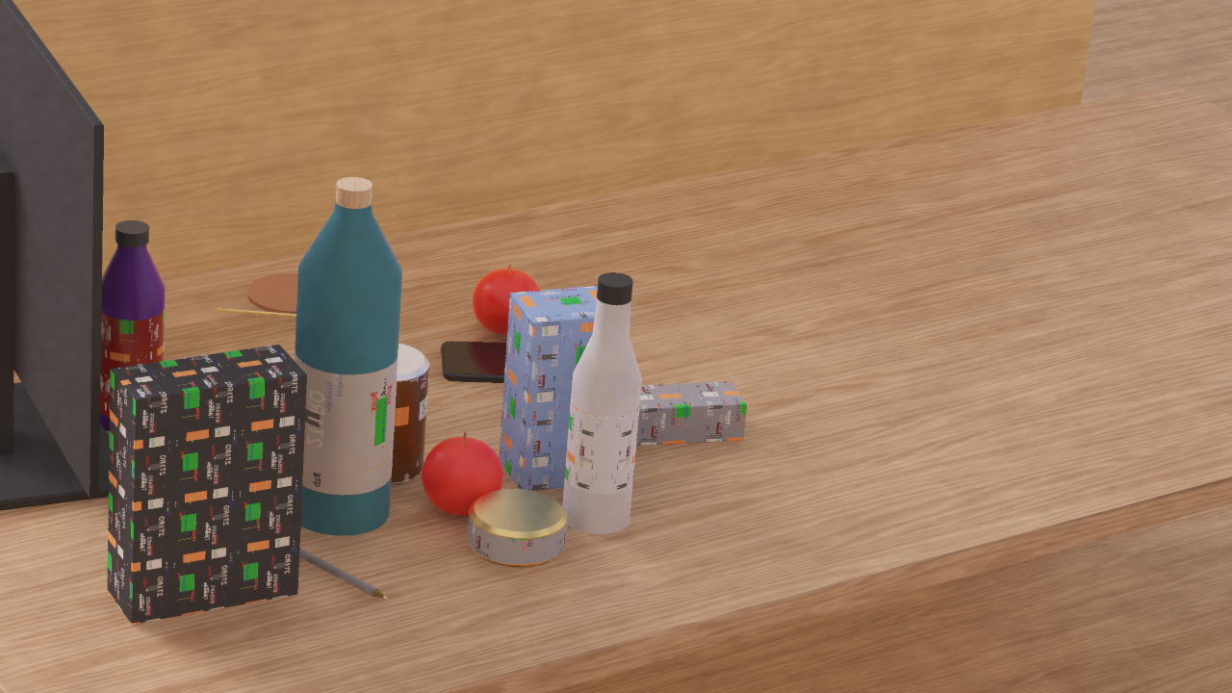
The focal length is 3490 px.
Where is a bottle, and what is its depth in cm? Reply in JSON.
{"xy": [348, 367], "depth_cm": 293.8}
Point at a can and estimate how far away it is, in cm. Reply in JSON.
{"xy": [517, 527], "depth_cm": 297.1}
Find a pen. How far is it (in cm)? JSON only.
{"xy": [340, 574], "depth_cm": 293.6}
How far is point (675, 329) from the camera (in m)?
3.435
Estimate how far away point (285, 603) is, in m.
2.896
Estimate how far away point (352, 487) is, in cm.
298.9
